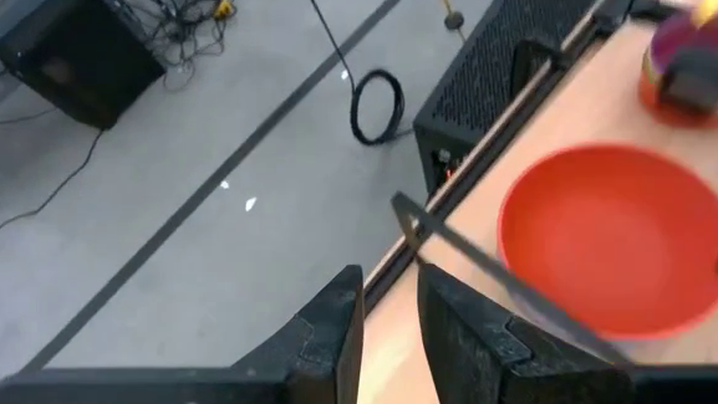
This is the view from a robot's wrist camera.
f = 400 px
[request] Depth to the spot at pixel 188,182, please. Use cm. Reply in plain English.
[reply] Seen from the camera, the spot at pixel 188,182 lies at a depth of 174.4 centimetres.
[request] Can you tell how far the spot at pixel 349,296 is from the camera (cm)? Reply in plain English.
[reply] The z-distance from the camera to the spot at pixel 349,296 is 8.0 centimetres.
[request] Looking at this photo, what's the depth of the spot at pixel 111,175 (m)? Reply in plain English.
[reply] From where the picture was taken, the spot at pixel 111,175 is about 1.869 metres away.
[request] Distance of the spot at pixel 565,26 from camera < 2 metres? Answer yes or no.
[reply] Yes.
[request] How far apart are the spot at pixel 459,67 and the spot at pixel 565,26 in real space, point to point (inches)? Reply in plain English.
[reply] From the spot at pixel 459,67 to the spot at pixel 565,26 it is 10.0 inches.
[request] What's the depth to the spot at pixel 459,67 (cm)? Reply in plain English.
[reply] Measured from the camera, the spot at pixel 459,67 is 95.4 centimetres away.
